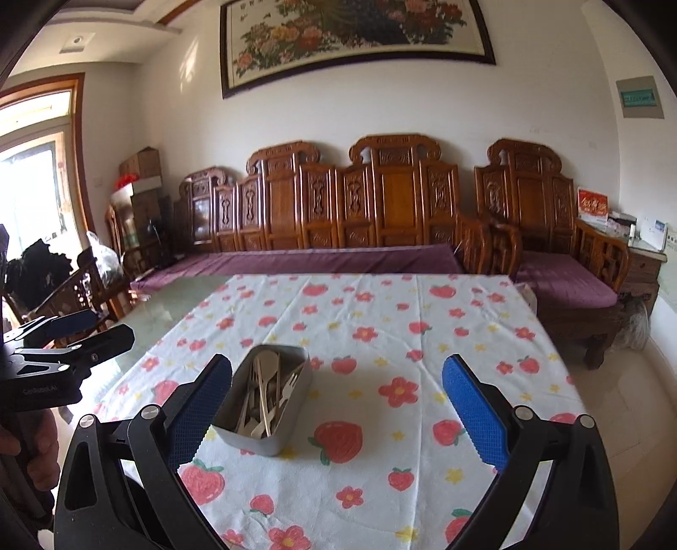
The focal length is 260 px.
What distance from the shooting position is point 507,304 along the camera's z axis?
0.594 metres

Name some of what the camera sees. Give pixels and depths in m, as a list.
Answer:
- cloth (423, 339): 0.533 m
- utensils (269, 389): 0.430 m

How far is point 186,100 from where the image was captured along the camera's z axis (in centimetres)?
142.0

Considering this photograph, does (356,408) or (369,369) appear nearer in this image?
(356,408)

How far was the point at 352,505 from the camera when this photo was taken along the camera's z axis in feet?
0.794

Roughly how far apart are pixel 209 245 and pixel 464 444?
1.927 m

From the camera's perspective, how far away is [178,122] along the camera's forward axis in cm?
151.3

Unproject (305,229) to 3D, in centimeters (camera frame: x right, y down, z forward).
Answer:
(-19.0, -33.7, 153.8)

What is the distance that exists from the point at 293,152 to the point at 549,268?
5.074 ft

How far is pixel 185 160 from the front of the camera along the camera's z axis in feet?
5.432

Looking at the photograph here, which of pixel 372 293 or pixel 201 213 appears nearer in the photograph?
pixel 372 293

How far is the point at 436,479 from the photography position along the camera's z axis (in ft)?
0.841

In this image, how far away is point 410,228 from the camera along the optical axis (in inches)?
53.91

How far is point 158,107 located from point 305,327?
240.7 centimetres

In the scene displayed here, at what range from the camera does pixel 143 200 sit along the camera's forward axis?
5.136 feet

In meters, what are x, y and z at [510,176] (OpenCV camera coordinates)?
(0.967, -0.609, 1.128)

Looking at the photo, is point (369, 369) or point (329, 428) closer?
point (329, 428)

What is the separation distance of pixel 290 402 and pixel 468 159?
1.481 metres
